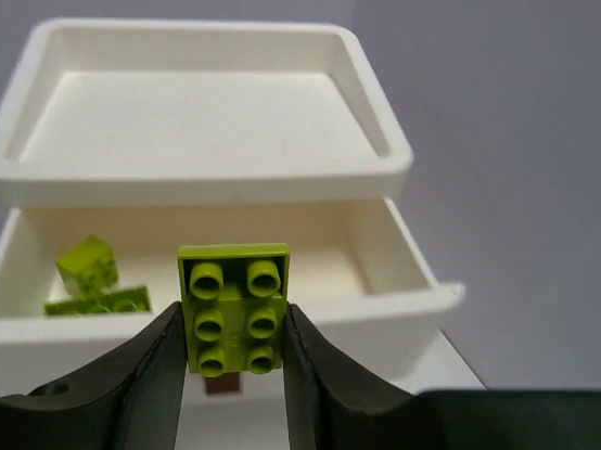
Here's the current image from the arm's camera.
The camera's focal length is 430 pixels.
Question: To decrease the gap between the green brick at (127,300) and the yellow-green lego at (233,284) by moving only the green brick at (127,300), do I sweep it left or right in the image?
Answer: Right

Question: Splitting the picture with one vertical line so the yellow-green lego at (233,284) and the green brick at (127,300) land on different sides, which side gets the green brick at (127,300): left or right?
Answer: Left

